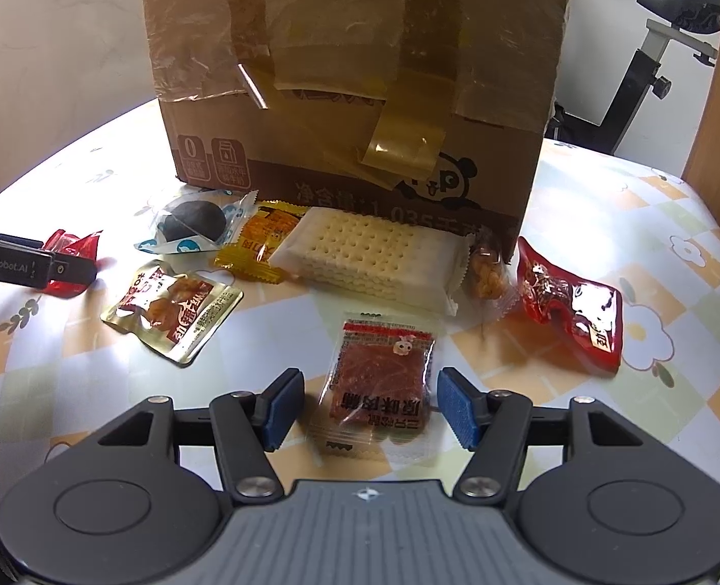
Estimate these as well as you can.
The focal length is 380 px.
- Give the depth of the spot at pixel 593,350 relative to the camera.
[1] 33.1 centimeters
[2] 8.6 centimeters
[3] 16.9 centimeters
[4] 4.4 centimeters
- [3]
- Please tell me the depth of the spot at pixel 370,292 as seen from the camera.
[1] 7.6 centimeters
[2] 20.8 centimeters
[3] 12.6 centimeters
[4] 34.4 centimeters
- [2]
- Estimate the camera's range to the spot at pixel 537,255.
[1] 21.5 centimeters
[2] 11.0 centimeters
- [1]
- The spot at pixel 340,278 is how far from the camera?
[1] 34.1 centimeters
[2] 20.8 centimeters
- [2]
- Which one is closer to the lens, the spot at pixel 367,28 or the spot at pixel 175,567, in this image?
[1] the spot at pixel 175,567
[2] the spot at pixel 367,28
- [1]
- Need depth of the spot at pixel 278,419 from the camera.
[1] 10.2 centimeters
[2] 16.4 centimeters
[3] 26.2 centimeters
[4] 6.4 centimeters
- [1]
